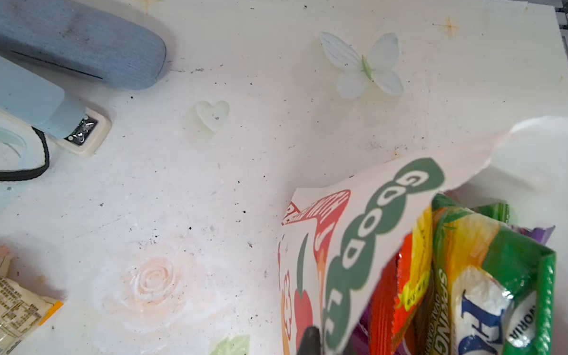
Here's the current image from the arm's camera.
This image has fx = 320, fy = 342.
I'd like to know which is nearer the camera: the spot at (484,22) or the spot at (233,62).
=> the spot at (233,62)
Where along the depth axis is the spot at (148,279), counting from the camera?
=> 0.311 m
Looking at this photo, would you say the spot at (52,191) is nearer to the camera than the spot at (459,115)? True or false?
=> true
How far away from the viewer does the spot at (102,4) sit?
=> 0.352 m
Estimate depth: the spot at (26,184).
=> 0.315 m
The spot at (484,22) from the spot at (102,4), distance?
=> 0.478 m
